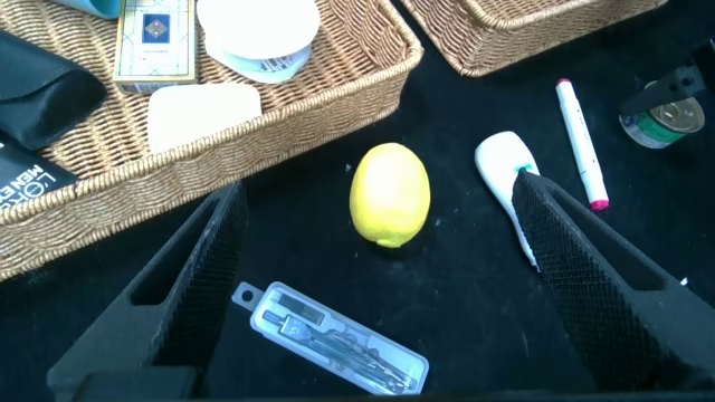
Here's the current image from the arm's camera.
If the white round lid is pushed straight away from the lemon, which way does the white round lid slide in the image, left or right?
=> left
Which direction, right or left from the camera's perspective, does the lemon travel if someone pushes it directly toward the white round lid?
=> left
